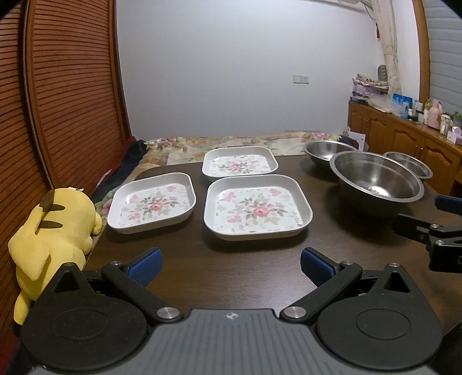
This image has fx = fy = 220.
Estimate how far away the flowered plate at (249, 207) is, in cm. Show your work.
True size ≈ 15.0 cm
Edges: (204, 210), (308, 204)
Size in the image = √((308 − 204)² + (210 − 204)²) = 104 px
Distance from the camera = focal length × true size ÷ size in the image = 220 × 15.0 ÷ 104 = 31.7 cm
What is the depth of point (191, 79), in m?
1.884
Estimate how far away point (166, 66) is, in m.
1.783
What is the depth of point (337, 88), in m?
1.934
